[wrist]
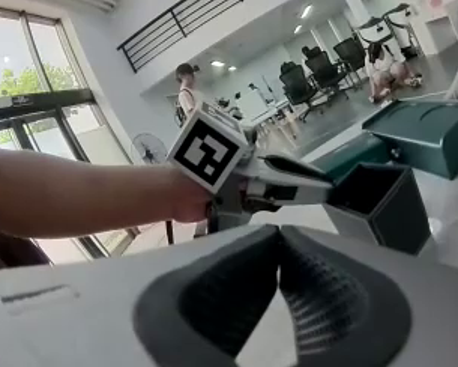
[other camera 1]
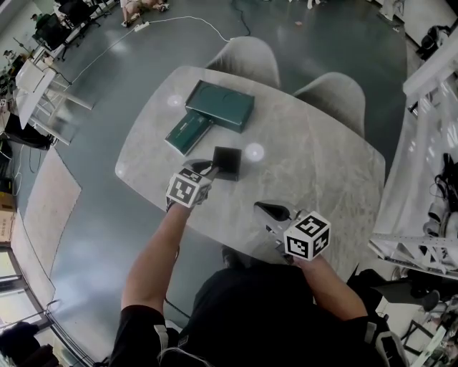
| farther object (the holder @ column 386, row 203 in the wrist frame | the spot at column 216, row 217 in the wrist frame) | spot at column 216, row 217 in the wrist frame |
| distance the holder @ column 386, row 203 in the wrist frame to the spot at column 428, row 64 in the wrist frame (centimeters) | 405 |
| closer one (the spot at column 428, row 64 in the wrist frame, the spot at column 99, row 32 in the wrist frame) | spot at column 428, row 64 in the wrist frame |
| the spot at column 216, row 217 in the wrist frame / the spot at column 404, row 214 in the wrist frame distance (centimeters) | 22 |
